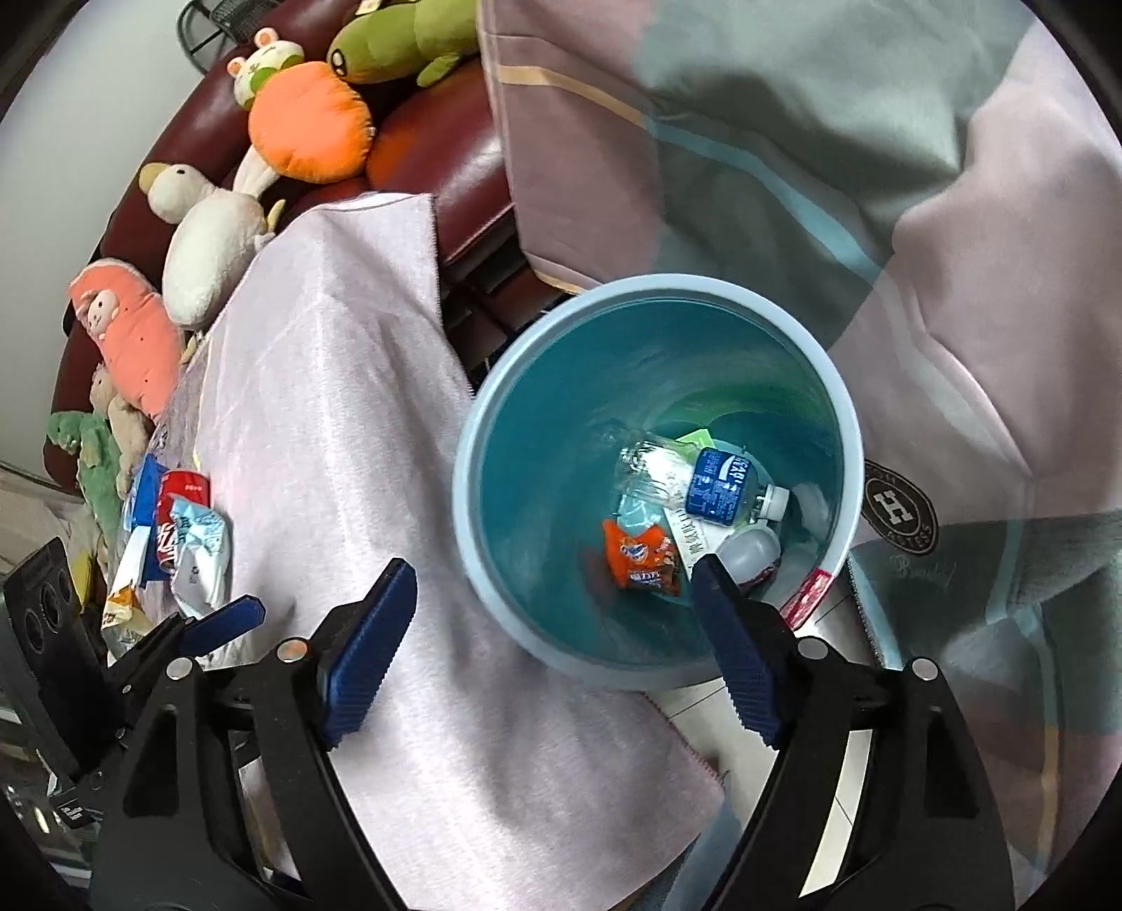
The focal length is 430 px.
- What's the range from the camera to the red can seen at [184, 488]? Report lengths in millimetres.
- 291 millimetres
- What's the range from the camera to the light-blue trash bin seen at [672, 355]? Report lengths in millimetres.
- 291 millimetres
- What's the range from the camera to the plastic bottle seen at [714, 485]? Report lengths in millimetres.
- 341 millimetres
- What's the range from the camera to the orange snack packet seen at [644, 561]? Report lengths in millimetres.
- 395 millimetres
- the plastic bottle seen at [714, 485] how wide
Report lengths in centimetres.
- 5.8 centimetres
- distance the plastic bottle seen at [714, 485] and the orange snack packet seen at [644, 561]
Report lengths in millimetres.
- 105 millimetres
